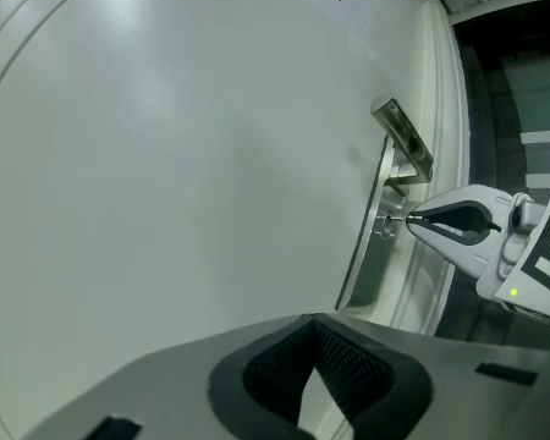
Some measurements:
Which is farther out, point (191, 73) or point (411, 109)?
=> Point (411, 109), I'd say.
How far from point (259, 207) is point (375, 265)?
=> Just about 17.2 centimetres.
Depth of point (161, 231) from the viewer?
=> It's roughly 13.7 centimetres from the lens.
Is the distance from the camera to point (259, 207) smaller than the distance from the camera to point (375, 265)? Answer yes or no.
=> yes
Roughly how far is point (161, 231) from point (191, 73) in the actual scene?
=> My estimate is 13.3 centimetres.
the depth at point (402, 65)?
=> It's 24.4 centimetres away.
what's the real distance point (402, 65) to point (411, 109)
=> The distance is about 10.1 centimetres.
